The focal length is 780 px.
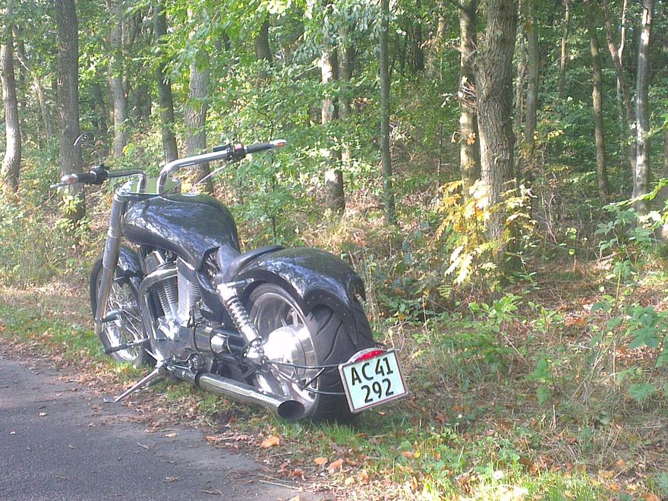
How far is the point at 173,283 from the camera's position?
6092mm

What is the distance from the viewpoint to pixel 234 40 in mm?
11084

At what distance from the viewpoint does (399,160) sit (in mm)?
13797

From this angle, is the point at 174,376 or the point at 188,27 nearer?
the point at 174,376

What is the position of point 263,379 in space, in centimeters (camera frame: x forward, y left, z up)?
(510, 46, -84)

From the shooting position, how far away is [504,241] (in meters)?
8.03

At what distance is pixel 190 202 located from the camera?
5910 mm

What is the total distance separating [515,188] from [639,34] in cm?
1250

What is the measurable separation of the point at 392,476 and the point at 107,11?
788 inches

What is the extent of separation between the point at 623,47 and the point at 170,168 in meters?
13.7

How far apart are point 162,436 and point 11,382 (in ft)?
7.23

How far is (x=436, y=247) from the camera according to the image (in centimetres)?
875

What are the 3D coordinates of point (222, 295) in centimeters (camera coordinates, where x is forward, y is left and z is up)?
(522, 74, -30)

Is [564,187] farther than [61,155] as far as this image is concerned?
No

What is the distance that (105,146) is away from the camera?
2535 centimetres

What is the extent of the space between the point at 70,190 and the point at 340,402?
35.5 feet

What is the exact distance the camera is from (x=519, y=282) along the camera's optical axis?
832cm

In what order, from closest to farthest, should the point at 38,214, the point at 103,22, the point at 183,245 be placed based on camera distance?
1. the point at 183,245
2. the point at 38,214
3. the point at 103,22

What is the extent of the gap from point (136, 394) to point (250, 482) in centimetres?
212

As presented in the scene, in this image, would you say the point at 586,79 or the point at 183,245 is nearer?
the point at 183,245

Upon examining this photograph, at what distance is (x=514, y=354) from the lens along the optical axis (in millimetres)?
6023

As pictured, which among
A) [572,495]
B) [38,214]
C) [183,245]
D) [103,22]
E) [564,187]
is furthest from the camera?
[103,22]

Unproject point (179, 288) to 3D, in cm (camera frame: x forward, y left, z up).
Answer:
(584, 115, -28)
